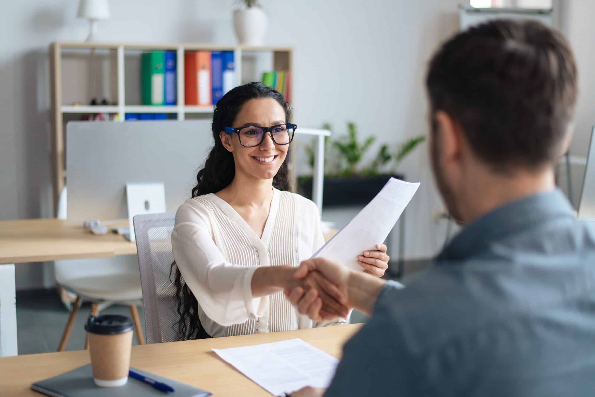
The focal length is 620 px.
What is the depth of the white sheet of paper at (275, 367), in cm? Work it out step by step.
Edge pixels: (212, 349), (338, 361)
Actual span across the line of sight ~ 26.0 cm
Span in pixels = sqrt((338 - 212)**2 + (361 - 349)**2) = 127 px
Depth = focal length * actual span / span in pixels = 620 * 26.0 / 127 = 126.9 cm
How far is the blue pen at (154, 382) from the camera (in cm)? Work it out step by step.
Edge pixels: (128, 373), (174, 391)
Actual span across the line of sight ~ 9.0 cm
Span in pixels = sqrt((174 - 128)**2 + (391 - 373)**2) = 49 px
Depth = focal length * actual span / span in pixels = 620 * 9.0 / 49 = 113.9 cm
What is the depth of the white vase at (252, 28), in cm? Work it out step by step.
Edge pixels: (250, 8), (250, 45)
Actual span across the line of sight ~ 25.9 cm
Span in pixels = 45 - 8 = 37 px
Depth = focal length * actual span / span in pixels = 620 * 25.9 / 37 = 434.0 cm
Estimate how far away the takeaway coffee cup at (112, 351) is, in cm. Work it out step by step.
Edge pixels: (109, 314), (109, 387)
Actual span across the line of sight ~ 12.8 cm
Span in pixels = 387 - 314 = 73 px
Depth = focal length * actual span / span in pixels = 620 * 12.8 / 73 = 108.7 cm
